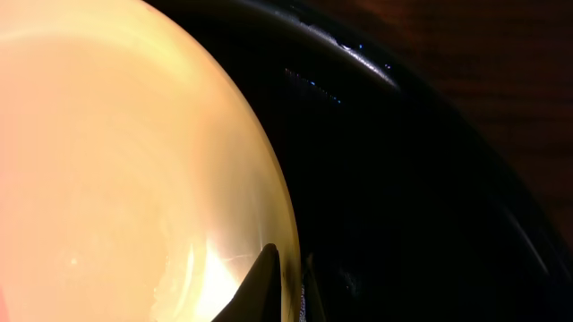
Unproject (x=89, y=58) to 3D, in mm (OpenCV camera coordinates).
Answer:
(-68, -35, 100)

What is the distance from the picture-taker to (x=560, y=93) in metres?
0.10

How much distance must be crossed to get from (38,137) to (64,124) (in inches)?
0.46

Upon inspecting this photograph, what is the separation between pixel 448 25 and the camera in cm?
9.8

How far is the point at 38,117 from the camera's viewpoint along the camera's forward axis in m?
0.10

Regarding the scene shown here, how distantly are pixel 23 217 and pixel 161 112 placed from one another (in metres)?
0.07

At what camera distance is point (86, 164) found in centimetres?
10.4

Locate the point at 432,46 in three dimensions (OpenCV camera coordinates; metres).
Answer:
(0.051, -0.039, 0.099)

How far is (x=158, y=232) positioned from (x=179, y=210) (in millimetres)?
11

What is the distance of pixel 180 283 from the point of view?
0.345 feet

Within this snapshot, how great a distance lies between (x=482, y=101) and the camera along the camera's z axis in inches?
3.87

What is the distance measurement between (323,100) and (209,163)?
0.04 metres

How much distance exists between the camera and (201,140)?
98 millimetres

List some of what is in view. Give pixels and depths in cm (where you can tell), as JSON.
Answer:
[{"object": "black tray", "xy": [403, 134]}, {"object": "pale yellow plate", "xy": [117, 161], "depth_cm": 10.3}]

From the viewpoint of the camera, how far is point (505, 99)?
0.10 m
